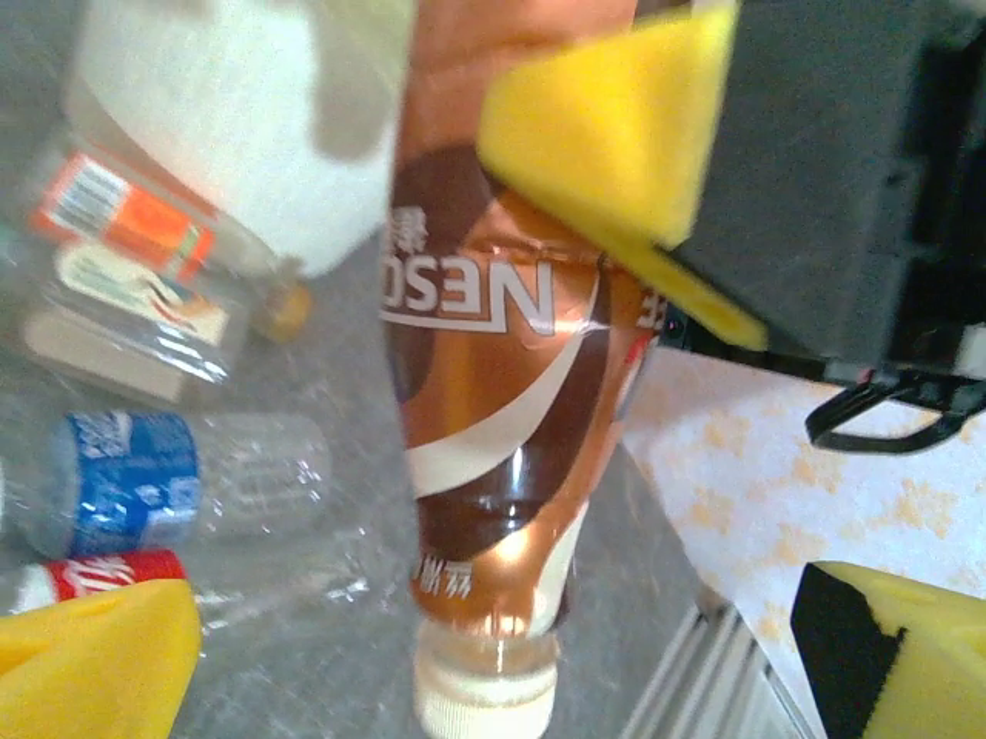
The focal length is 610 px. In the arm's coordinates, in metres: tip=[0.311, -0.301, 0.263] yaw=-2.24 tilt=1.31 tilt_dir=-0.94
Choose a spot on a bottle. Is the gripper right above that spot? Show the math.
Bottle: pixel (117, 481)
Going straight down, the gripper lands: below the picture
Gap right in the picture ~ -0.029 m
Gap up in the picture ~ 0.093 m
Picture right, in the arm's axes = (cos(yaw), sin(yaw)) = (cos(-2.24), sin(-2.24)) = (-0.620, -0.784)
Picture up, in the arm's axes = (-sin(yaw), cos(yaw)) = (0.784, -0.620)
Move = gap right * picture right + gap up * picture up = -0.029 * (-0.620, -0.784) + 0.093 * (0.784, -0.620) = (0.091, -0.035) m
Goal = tip + move = (0.311, -0.301) + (0.091, -0.035) = (0.402, -0.336) m
Distance to move = sqrt(0.091**2 + (-0.035)**2) = 0.097 m
Lined up (within 0.02 m)? 0.097 >= 0.02, so no
